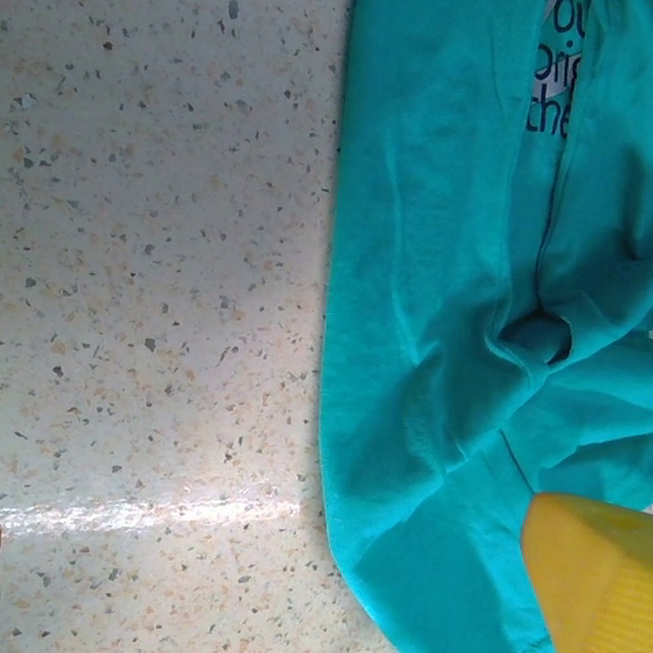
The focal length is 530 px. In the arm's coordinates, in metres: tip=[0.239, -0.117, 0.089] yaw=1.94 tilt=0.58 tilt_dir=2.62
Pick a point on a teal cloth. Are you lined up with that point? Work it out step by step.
Teal cloth: pixel (509, 261)
Going straight down, the gripper lands at: (143, 409)
Offset right in the picture: about 0.151 m
Offset up in the picture: about 0.044 m
Picture right, in the arm's axes = (cos(yaw), sin(yaw)) = (cos(1.94), sin(1.94)) = (-0.361, 0.933)
Picture up, in the arm's axes = (-sin(yaw), cos(yaw)) = (-0.933, -0.361)
Move = offset right * picture right + offset up * picture up = 0.151 * (-0.361, 0.933) + 0.044 * (-0.933, -0.361) = (-0.096, 0.125) m
Target = tip + move = (0.239, -0.117) + (-0.096, 0.125) = (0.143, 0.008) m
Distance to move = sqrt((-0.096)^2 + 0.125^2) = 0.158 m
Lined up (within 0.02 m)? 0.158 >= 0.02, so no
